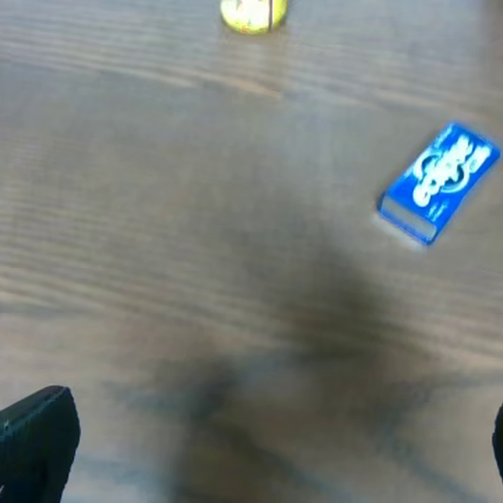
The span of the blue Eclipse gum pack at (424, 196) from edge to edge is 0.034 m.
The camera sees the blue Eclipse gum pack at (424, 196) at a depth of 0.257 m.
